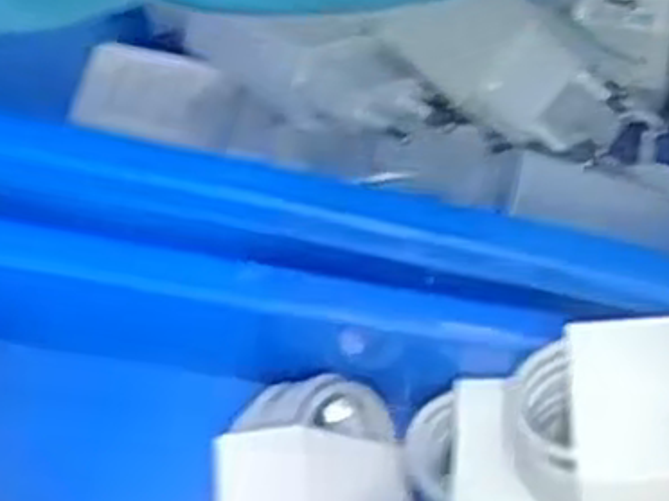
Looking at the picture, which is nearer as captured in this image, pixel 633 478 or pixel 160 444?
pixel 633 478

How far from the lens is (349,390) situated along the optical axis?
358mm

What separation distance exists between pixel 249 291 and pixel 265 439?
40mm

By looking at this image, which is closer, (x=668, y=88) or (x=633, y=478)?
(x=633, y=478)

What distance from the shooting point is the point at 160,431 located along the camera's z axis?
0.364m

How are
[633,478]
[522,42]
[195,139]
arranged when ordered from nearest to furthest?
[633,478], [522,42], [195,139]

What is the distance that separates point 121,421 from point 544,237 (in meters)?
0.132

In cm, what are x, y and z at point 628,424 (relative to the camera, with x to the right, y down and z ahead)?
(7.1, 4.2, 31.3)

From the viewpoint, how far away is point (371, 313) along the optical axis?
13.20 inches

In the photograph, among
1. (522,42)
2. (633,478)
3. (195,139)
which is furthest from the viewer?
(195,139)

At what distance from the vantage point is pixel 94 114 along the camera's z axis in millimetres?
391

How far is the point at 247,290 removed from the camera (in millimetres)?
337

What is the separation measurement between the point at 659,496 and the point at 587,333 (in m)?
0.043

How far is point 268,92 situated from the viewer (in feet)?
1.222

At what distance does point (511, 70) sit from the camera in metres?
0.355

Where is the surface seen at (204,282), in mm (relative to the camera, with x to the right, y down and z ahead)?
(-34, 8, 340)

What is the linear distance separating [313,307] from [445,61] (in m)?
0.079

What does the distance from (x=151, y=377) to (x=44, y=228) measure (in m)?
0.060

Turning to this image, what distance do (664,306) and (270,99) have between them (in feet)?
0.419

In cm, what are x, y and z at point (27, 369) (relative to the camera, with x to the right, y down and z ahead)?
(-8.7, 3.4, 37.6)

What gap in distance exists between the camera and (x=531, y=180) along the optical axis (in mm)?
360

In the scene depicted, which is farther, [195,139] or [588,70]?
[195,139]

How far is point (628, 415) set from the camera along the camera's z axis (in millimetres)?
313
